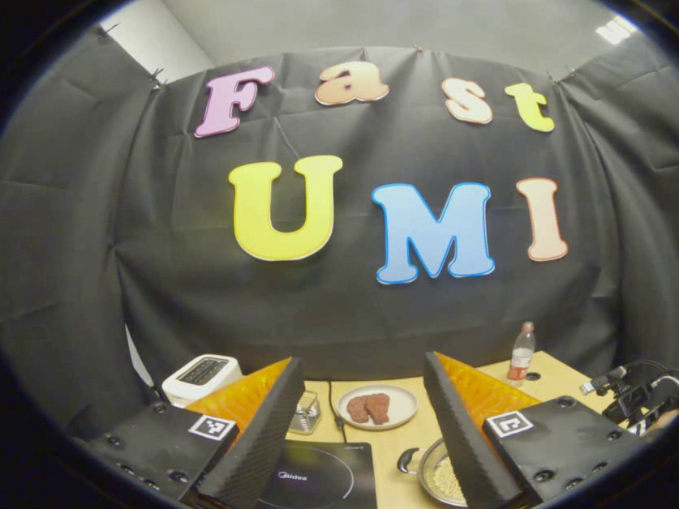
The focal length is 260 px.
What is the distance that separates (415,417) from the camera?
0.54 meters

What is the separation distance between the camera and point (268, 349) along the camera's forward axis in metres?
0.78

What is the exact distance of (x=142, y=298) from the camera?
0.79 m

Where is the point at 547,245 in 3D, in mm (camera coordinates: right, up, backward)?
(745, 28, -712)

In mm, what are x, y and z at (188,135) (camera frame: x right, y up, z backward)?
(-598, 513, -786)

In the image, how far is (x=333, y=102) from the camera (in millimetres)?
763

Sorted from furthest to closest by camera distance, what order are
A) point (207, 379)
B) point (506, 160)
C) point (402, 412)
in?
point (506, 160)
point (402, 412)
point (207, 379)

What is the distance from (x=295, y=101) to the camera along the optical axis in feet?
2.52

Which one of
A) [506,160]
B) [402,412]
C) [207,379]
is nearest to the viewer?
[207,379]

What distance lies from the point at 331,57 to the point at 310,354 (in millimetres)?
1270

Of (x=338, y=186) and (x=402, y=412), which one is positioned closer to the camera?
(x=402, y=412)

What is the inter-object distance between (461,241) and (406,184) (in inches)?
10.50

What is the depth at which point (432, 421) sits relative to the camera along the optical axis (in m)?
0.51

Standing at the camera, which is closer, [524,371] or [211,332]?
[524,371]

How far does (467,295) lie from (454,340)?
0.575 feet

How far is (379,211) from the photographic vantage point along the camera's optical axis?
2.468 feet

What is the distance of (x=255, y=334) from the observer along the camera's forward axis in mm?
782

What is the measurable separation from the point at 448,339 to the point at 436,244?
0.35 meters

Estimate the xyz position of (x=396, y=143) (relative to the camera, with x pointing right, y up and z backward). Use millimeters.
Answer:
(178, 402, -747)

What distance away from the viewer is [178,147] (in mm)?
788

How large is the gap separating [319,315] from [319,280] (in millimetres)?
126

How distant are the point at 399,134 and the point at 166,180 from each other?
86.2 cm

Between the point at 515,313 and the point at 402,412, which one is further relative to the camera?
the point at 515,313
